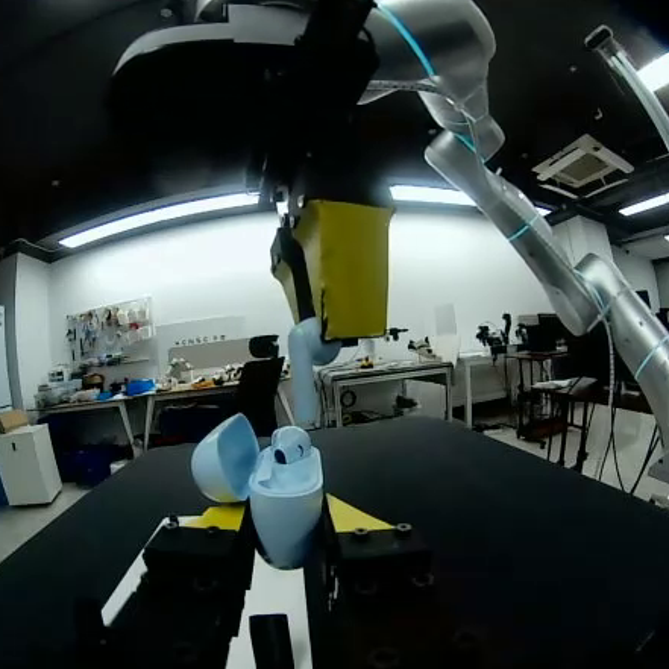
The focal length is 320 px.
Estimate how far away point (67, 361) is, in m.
3.070
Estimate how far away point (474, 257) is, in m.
3.048
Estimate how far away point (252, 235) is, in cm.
308.8
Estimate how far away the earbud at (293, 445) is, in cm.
11.5
